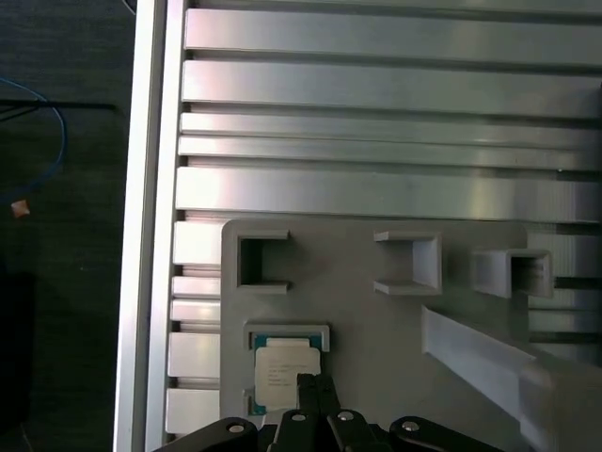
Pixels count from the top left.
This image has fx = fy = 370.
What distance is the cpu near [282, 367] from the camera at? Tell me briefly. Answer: Approximately 9.5 inches.
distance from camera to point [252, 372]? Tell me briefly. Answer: 10.1 inches, roughly.
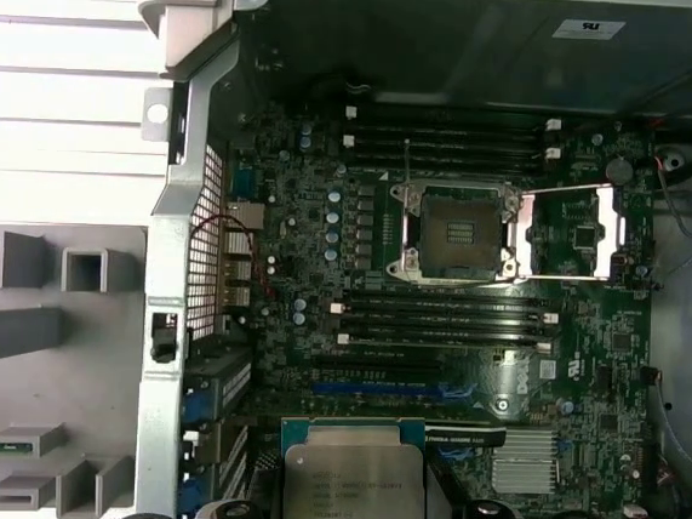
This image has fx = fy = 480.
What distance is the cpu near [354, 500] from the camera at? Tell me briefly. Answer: Approximately 5.5 inches.
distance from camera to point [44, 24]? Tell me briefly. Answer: 14.4 inches, roughly.
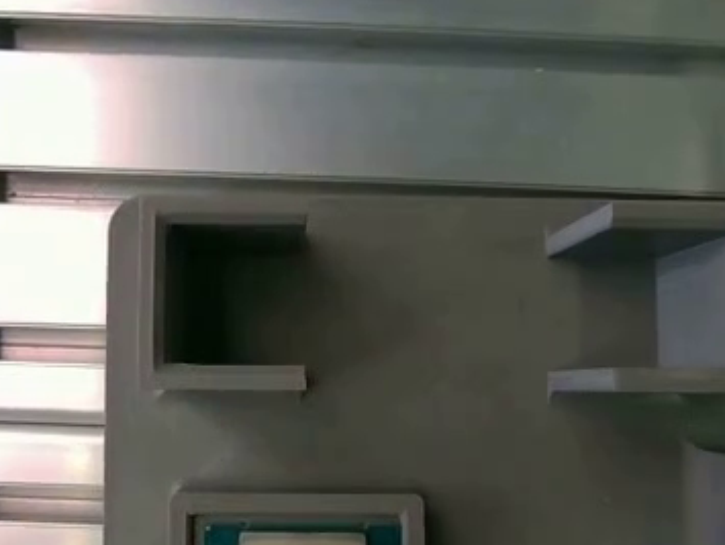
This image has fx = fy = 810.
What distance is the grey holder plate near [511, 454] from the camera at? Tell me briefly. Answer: Approximately 7.7 inches.
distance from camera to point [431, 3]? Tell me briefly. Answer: 8.5 inches, roughly.
